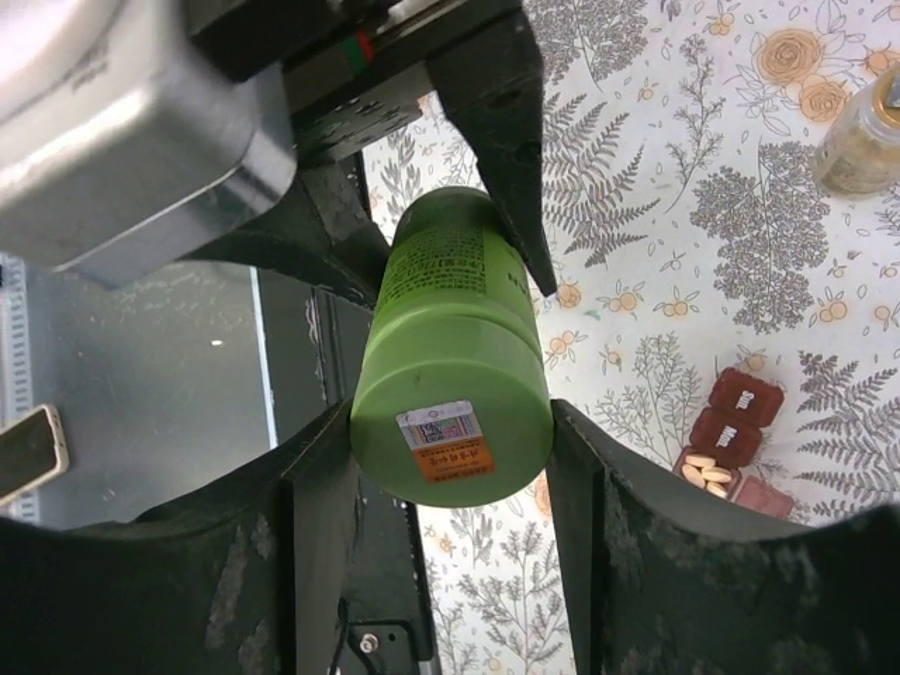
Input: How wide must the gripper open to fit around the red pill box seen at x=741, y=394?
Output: 2.7 centimetres
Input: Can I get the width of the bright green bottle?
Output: 4.5 centimetres
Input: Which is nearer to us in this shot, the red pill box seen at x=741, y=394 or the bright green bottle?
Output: The bright green bottle
